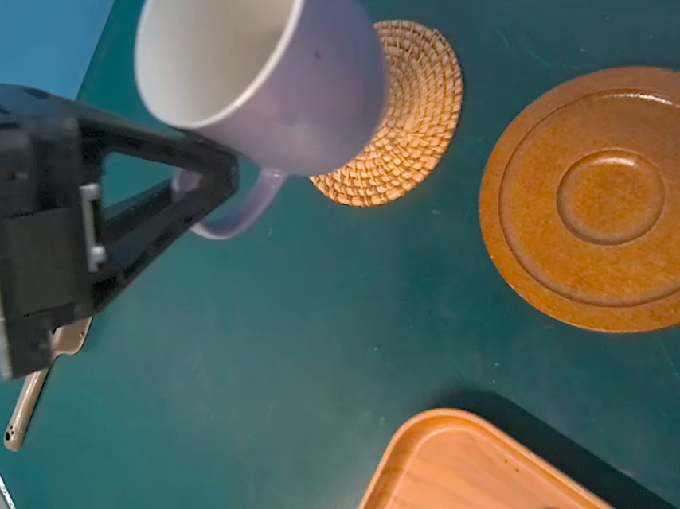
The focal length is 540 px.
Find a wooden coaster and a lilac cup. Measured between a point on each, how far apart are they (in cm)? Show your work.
Wooden coaster: at (628, 208), depth ≈ 22.9 cm
Lilac cup: at (289, 79), depth ≈ 18.2 cm
Gap in the image plane ≈ 15.0 cm
Depth gap = 22.9 − 18.2 = 4.7 cm
Total distance = √(gap in the image plane² + depth gap²) = √(15.0² + 4.7²) = 15.7 cm
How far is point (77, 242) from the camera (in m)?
0.137
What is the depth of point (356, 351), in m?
0.301
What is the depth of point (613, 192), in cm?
23.4
